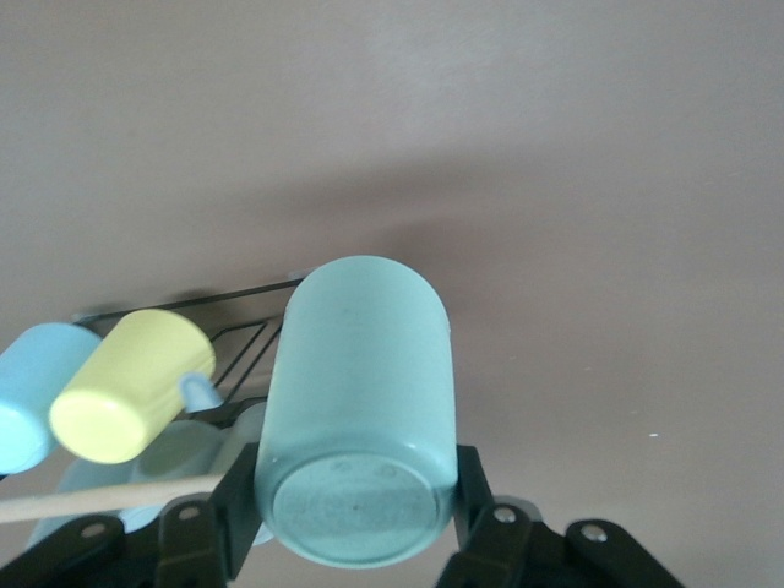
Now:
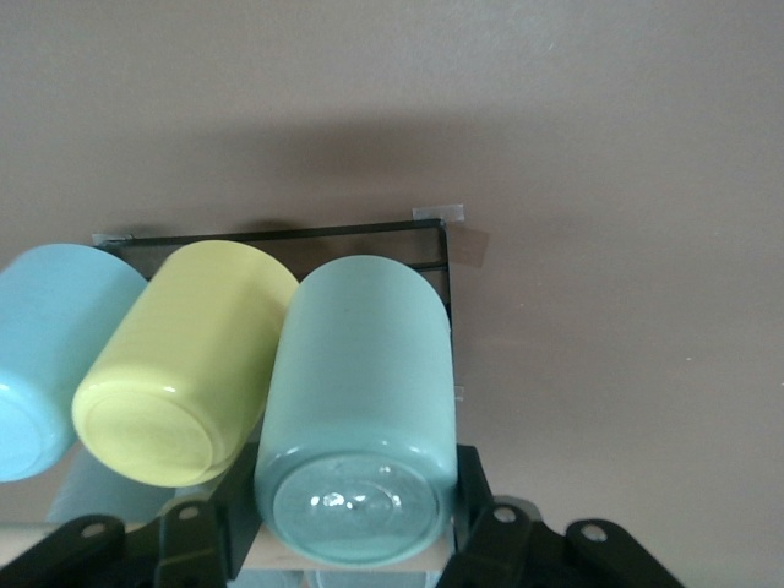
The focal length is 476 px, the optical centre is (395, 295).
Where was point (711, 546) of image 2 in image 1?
[584, 512]
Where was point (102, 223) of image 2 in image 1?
[79, 304]
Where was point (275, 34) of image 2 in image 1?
[182, 169]
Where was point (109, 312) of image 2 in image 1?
[76, 363]
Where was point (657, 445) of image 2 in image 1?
[516, 430]
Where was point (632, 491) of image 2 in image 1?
[509, 471]
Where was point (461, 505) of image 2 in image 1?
on the gripper
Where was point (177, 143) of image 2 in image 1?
[126, 245]
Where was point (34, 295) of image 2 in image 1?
[28, 357]
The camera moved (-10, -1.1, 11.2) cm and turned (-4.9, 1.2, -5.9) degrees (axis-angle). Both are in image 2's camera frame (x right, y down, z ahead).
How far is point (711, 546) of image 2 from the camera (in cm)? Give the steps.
Same point in image 1: (584, 512)
Lens distortion: small
With the camera's turn undone = (584, 512) rotated by (4.9, -1.2, 5.9) degrees = (546, 480)
Shift in x = 546 - 711 = -165 px
Pixels from centre = 546 - 395 = 151 px
Depth = (focal length × move right - pixels from centre × move ahead) / shift = (476 × (-10) - 151 × 11.2) / (-165) = (-4760 - 1691.2) / (-165) = -6451.2 / (-165) = 39.1 cm
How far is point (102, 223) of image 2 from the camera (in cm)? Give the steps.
Same point in image 1: (79, 304)
Lens distortion: small
With the camera's turn undone = (79, 304) rotated by (4.9, -1.2, 5.9) degrees = (66, 229)
Shift in x = 66 - 102 = -36 px
Pixels from centre = 66 - 395 = -329 px
Depth = (focal length × move right - pixels from centre × move ahead) / shift = (476 × (-10) - (-329) × 11.2) / (-36) = (-4760 - (-3684.8)) / (-36) = -1075.2 / (-36) = 29.9 cm
